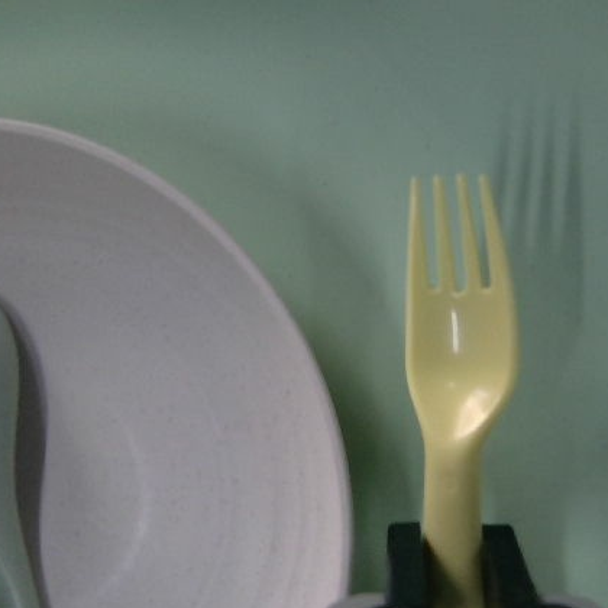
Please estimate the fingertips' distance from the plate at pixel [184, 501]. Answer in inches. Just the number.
3.1
